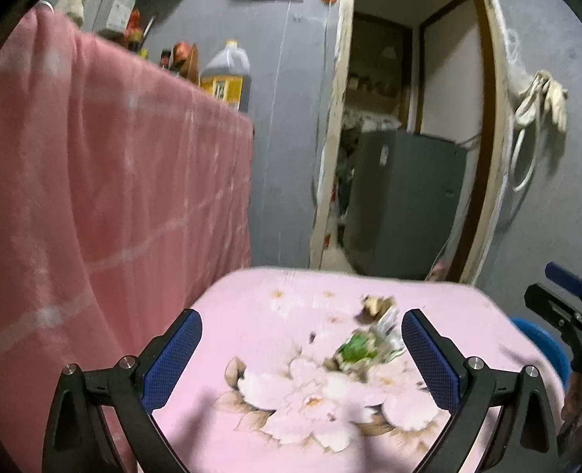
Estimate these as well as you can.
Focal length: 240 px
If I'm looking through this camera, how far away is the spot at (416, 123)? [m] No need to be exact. 1.59
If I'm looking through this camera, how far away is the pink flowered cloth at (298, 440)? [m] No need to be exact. 0.12
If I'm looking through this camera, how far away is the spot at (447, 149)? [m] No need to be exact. 0.99
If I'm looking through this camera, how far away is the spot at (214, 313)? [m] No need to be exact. 0.24
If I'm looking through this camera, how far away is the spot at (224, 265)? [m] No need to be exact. 0.45
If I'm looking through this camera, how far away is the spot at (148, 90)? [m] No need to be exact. 0.12
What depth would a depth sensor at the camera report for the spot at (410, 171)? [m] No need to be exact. 1.02
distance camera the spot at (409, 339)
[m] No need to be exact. 0.09
